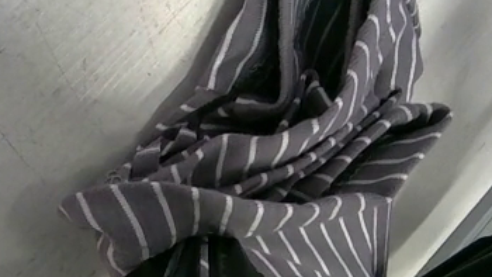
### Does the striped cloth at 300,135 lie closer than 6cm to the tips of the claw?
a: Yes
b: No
a

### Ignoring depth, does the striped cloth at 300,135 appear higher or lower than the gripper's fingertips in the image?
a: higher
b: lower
a

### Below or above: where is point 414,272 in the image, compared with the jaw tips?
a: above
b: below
b

